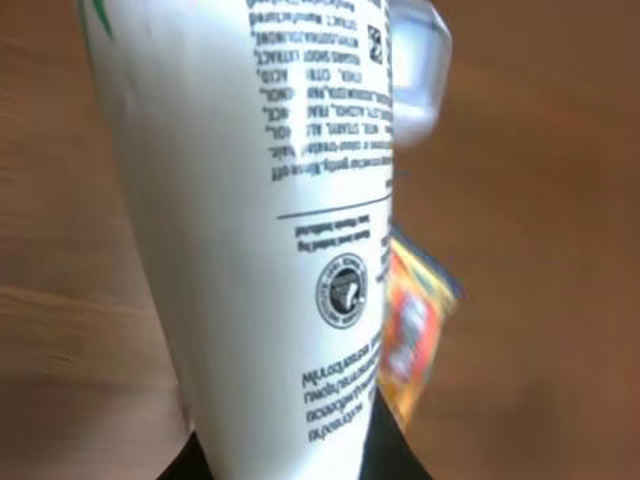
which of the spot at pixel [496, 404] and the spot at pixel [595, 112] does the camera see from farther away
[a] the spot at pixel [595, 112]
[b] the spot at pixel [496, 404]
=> [a] the spot at pixel [595, 112]
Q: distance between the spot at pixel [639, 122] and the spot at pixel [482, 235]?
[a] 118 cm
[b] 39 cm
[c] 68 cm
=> [b] 39 cm
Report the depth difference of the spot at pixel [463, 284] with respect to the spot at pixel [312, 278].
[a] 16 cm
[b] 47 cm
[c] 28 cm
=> [b] 47 cm
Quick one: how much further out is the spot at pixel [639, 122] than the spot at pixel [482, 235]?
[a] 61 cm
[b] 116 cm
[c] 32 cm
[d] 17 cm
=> [d] 17 cm
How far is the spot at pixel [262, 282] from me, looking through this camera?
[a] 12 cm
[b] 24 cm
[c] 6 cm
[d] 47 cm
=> [c] 6 cm
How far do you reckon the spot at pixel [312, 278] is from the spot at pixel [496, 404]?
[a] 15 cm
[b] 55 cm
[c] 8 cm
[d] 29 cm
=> [b] 55 cm
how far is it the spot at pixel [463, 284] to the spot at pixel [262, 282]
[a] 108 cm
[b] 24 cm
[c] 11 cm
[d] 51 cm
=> [d] 51 cm
